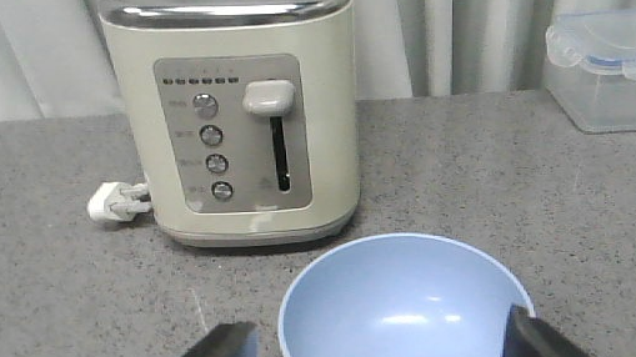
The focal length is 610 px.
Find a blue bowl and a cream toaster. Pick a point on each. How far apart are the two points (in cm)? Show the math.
Blue bowl: at (392, 320), depth ≈ 37.6 cm
Cream toaster: at (229, 38), depth ≈ 34.2 cm
Gap in the image plane ≈ 18.7 cm
Depth gap = 37.6 - 34.2 = 3.4 cm
Straight-line distance = √(gap in the image plane² + depth gap²) = √(18.7² + 3.4²) = 19.0 cm
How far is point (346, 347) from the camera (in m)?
0.360
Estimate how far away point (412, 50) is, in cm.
64.0
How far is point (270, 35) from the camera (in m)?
0.344
